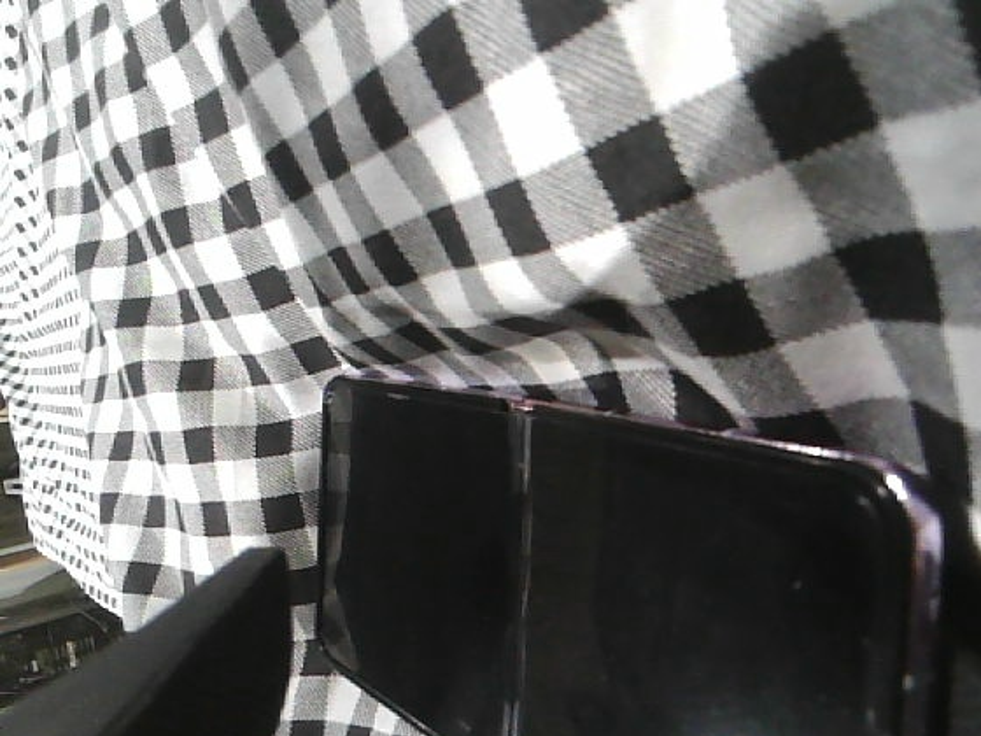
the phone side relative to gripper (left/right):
Right
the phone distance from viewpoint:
0.11m
